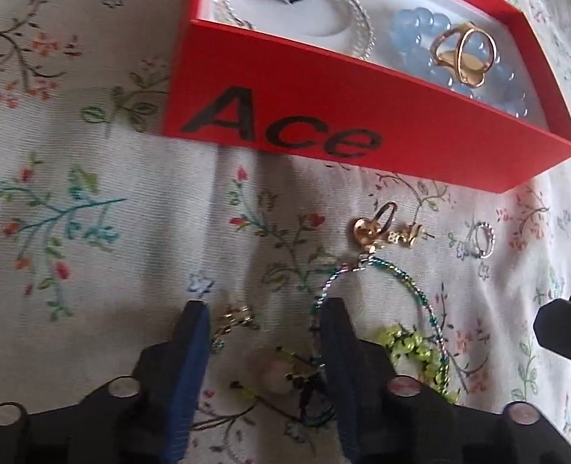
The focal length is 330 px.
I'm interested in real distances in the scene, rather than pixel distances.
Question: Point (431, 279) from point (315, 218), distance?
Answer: 5.8 cm.

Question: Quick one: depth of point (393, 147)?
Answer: 14.8 cm.

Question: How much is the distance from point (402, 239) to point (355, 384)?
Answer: 8.6 cm.

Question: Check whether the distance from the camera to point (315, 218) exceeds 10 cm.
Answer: Yes.

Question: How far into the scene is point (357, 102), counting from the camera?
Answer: 11.9 cm.

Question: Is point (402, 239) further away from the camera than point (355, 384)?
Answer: Yes.

